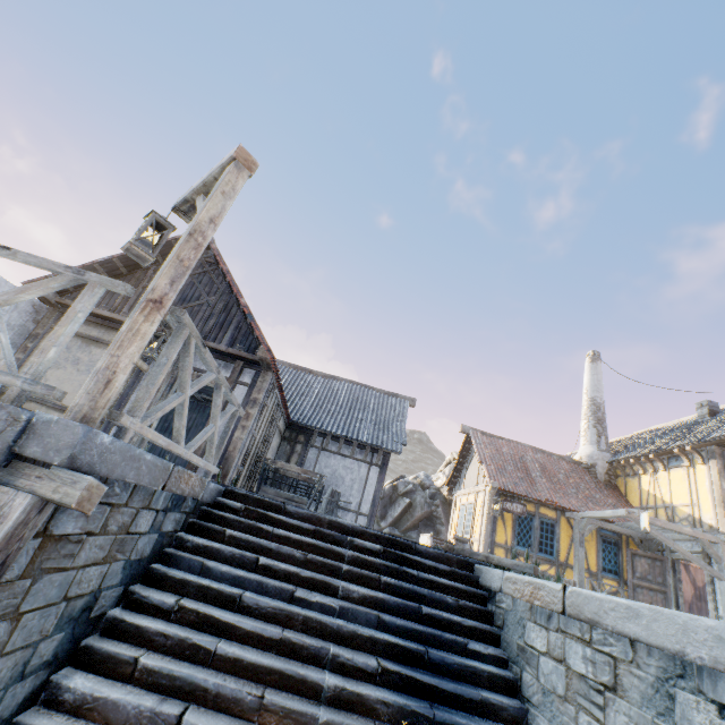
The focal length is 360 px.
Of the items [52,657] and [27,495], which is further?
[52,657]

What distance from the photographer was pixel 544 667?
3842 millimetres

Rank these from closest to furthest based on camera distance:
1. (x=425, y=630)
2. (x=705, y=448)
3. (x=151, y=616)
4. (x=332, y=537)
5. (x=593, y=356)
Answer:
(x=151, y=616) → (x=425, y=630) → (x=332, y=537) → (x=705, y=448) → (x=593, y=356)

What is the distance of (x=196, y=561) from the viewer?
4535mm

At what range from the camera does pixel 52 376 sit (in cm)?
855

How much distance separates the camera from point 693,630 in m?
2.48

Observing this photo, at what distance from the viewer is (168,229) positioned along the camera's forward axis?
4.27m

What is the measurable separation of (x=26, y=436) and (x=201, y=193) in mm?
3048

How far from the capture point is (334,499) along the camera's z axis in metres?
11.8

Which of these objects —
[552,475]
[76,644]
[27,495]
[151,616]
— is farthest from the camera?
[552,475]

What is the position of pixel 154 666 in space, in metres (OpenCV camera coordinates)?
(-1.90, 2.78, 3.32)

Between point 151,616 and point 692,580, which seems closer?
point 151,616

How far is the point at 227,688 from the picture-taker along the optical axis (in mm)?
3312

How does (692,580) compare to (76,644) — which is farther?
(692,580)

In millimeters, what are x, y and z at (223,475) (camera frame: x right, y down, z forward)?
(-3089, 2509, 8070)

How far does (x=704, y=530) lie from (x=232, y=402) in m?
14.7

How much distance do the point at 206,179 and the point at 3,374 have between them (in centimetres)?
266

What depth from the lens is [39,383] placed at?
2.54 meters

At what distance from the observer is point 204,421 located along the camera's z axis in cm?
1407

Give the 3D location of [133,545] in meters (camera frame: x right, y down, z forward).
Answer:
(-2.38, 1.90, 3.76)

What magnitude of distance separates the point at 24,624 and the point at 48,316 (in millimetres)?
9126

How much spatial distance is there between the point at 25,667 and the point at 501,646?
16.3 feet

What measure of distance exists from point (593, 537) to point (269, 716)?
14756 millimetres
